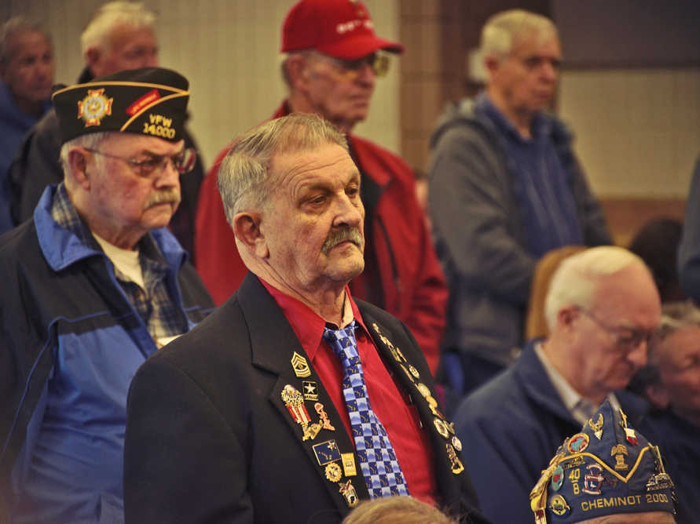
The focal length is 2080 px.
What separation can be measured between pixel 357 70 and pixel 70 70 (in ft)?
3.00

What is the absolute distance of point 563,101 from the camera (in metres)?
15.0

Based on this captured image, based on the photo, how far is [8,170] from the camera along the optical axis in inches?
251

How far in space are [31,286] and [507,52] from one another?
4.02 metres

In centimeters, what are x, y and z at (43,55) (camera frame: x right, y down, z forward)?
(-96, -65, 653)

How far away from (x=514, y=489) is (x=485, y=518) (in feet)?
4.44

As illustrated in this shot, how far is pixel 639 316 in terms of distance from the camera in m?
6.14

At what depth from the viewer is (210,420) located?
3.56 meters

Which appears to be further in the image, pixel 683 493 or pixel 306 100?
pixel 306 100

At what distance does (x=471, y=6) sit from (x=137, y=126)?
361 inches

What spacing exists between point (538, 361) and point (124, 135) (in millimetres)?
1572

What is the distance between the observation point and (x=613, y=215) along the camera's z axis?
15.1 metres

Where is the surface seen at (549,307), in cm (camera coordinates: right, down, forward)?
(62, 14, 644)

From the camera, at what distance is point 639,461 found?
3943mm

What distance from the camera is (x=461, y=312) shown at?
803 cm

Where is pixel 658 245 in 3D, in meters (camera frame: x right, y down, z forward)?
(1.28, -0.07, 8.63)

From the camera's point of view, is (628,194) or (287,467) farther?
(628,194)

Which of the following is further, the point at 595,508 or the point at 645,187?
the point at 645,187

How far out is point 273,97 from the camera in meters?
12.2

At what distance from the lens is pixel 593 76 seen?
48.9 feet

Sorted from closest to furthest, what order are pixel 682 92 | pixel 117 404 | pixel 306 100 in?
pixel 117 404 → pixel 306 100 → pixel 682 92

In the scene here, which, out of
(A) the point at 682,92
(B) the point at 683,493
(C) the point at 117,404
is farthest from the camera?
(A) the point at 682,92

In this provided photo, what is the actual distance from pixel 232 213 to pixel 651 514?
39.1 inches
